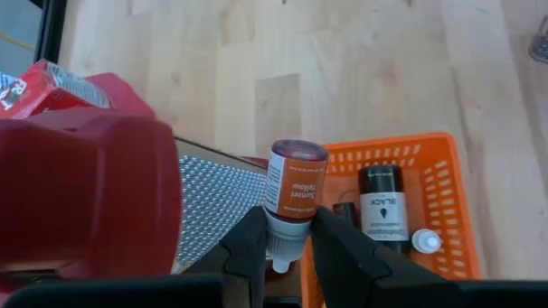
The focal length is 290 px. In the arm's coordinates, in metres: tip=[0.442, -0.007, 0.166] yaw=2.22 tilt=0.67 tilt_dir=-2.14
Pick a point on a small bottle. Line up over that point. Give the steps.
Small bottle: at (297, 163)
Spot straight below the gripper: (288, 216)
Error right in the image ≈ 0.008 m
Error up in the image ≈ 0.013 m
Image right, in the arm's axes = (cos(yaw), sin(yaw)) = (cos(2.22), sin(2.22)) = (-0.605, 0.797)
Image up, in the arm's axes = (-sin(yaw), cos(yaw)) = (-0.797, -0.605)
Move = error right × image right + error up × image up = 0.008 × (-0.605, 0.797) + 0.013 × (-0.797, -0.605) = (-0.015, -0.001) m
New position = tip + move = (0.442, -0.007) + (-0.015, -0.001) = (0.427, -0.008) m
Length of the move = √((-0.015)² + (-0.001)²) = 0.015 m
Lined up to begin with (within 0.02 m)? 0.015 < 0.02, so yes
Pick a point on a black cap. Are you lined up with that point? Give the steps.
Black cap: at (380, 176)
Spot straight below the gripper: (288, 216)
Error right in the image ≈ 0.051 m
Error up in the image ≈ 0.042 m
Image right, in the arm's axes = (cos(yaw), sin(yaw)) = (cos(2.22), sin(2.22)) = (-0.605, 0.797)
Image up, in the arm's axes = (-sin(yaw), cos(yaw)) = (-0.797, -0.605)
Move = error right × image right + error up × image up = 0.051 × (-0.605, 0.797) + 0.042 × (-0.797, -0.605) = (-0.064, 0.015) m
New position = tip + move = (0.442, -0.007) + (-0.064, 0.015) = (0.378, 0.008) m
Length of the move = √((-0.064)² + 0.015²) = 0.066 m
Lined up (within 0.02 m)? 0.066 ≥ 0.02, so no
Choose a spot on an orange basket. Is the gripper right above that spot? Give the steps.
Orange basket: at (424, 153)
Spot straight below the gripper: (288, 216)
Error right in the image ≈ 0.085 m
Error up in the image ≈ 0.059 m
Image right, in the arm's axes = (cos(yaw), sin(yaw)) = (cos(2.22), sin(2.22)) = (-0.605, 0.797)
Image up, in the arm's axes = (-sin(yaw), cos(yaw)) = (-0.797, -0.605)
Move = error right × image right + error up × image up = 0.085 × (-0.605, 0.797) + 0.059 × (-0.797, -0.605) = (-0.098, 0.032) m
New position = tip + move = (0.442, -0.007) + (-0.098, 0.032) = (0.344, 0.025) m
Length of the move = √((-0.098)² + 0.032²) = 0.103 m
Lined up (within 0.02 m)? 0.103 ≥ 0.02, so no
